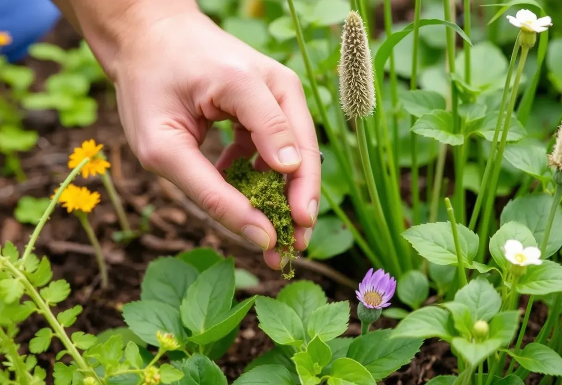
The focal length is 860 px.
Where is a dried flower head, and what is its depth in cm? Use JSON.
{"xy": [356, 69], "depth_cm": 51.4}
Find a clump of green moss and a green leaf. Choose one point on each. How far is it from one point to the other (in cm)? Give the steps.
Clump of green moss: at (267, 203), depth ≈ 57.2 cm
Green leaf: at (382, 352), depth ≈ 54.9 cm
Gap across the image ≈ 12.1 cm
Depth gap = 57.2 − 54.9 = 2.3 cm
Total distance = √(gap across the image² + depth gap²) = √(12.1² + 2.3²) = 12.3 cm
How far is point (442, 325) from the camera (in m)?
0.483
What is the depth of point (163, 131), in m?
0.586
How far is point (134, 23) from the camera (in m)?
0.645
